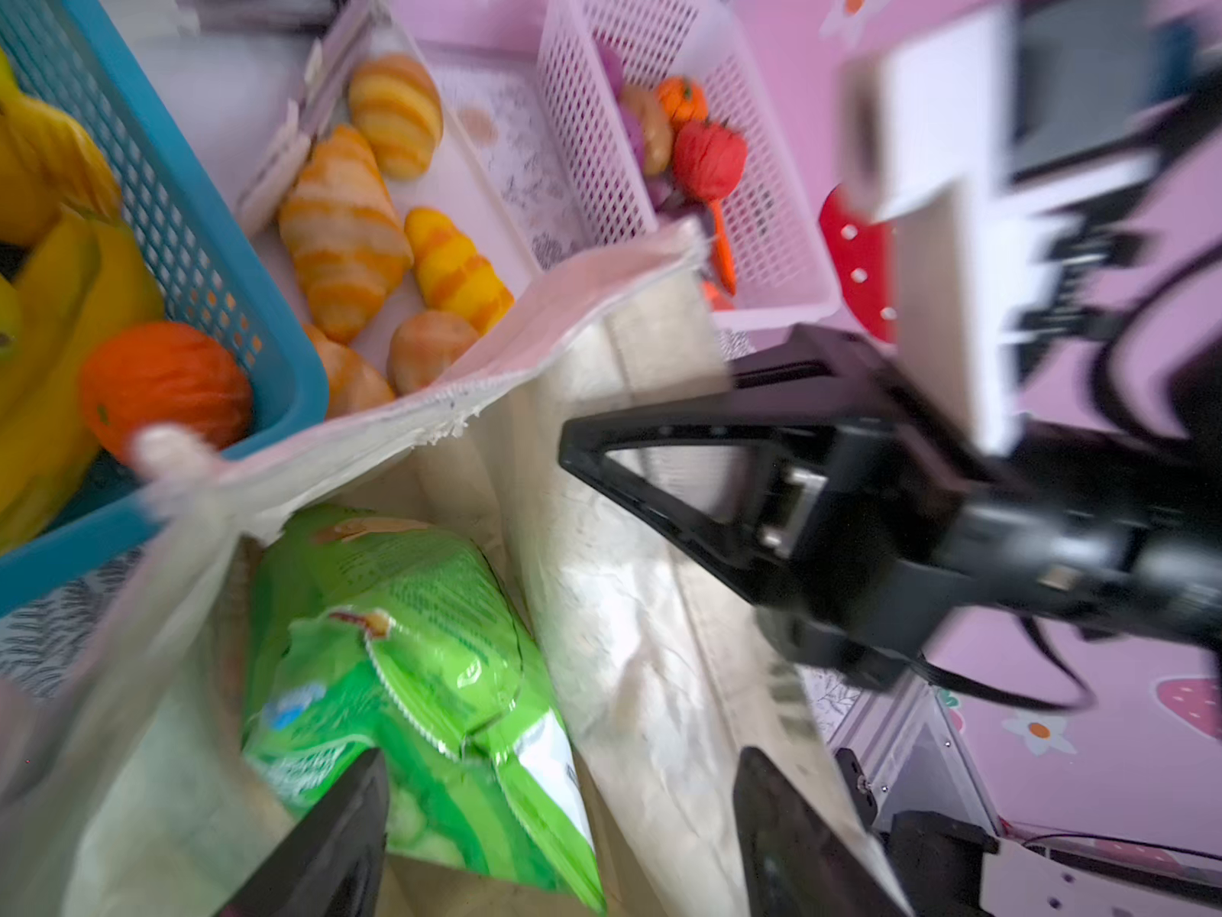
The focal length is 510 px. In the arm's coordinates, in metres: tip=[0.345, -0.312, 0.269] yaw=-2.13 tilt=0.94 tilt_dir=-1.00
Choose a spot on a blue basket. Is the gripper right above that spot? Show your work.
Blue basket: pixel (74, 62)
Spot straight below the gripper: (433, 740)
Error right in the picture ≈ -0.161 m
Error up in the picture ≈ 0.261 m
Picture right, in the arm's axes = (cos(yaw), sin(yaw)) = (cos(-2.13), sin(-2.13)) = (-0.531, -0.848)
Picture up, in the arm's axes = (-sin(yaw), cos(yaw)) = (0.848, -0.531)
Move = error right × picture right + error up × picture up = -0.161 × (-0.531, -0.848) + 0.261 × (0.848, -0.531) = (0.307, -0.002) m
Target = tip + move = (0.345, -0.312) + (0.307, -0.002) = (0.652, -0.314) m
Distance to move = √(0.307² + (-0.002)²) = 0.307 m
Lined up (within 0.02 m)? 0.307 ≥ 0.02, so no
